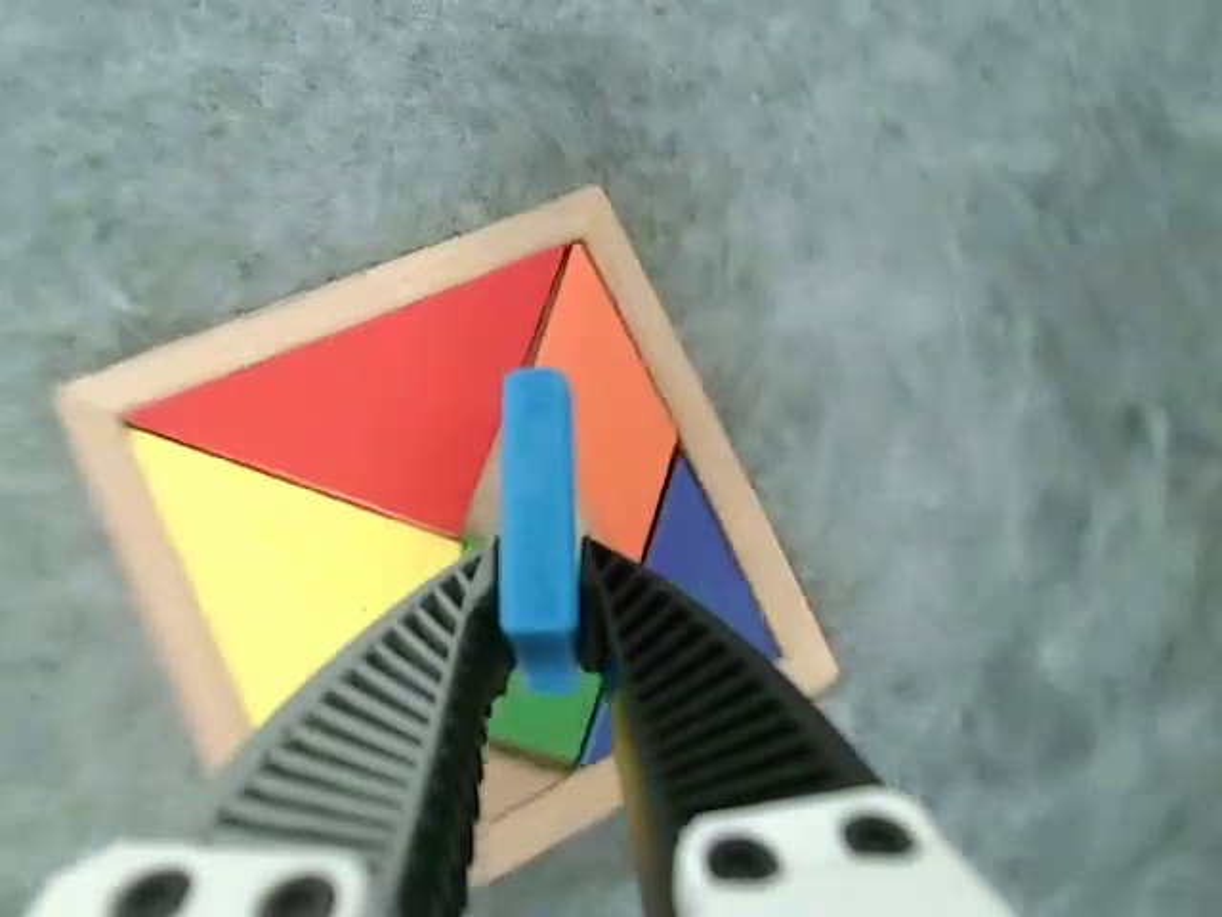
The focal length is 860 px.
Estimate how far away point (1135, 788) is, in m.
0.202
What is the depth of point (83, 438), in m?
0.166
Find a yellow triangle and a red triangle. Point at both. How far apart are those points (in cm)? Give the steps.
Yellow triangle: at (294, 568), depth ≈ 16.8 cm
Red triangle: at (375, 415), depth ≈ 17.6 cm
Offset in the image plane ≈ 3.3 cm
Depth offset = 17.6 - 16.8 = 0.8 cm
Distance = sqrt(offset in the image plane^2 + depth offset^2) = sqrt(3.3^2 + 0.8^2) = 3.4 cm
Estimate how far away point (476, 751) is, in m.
0.100
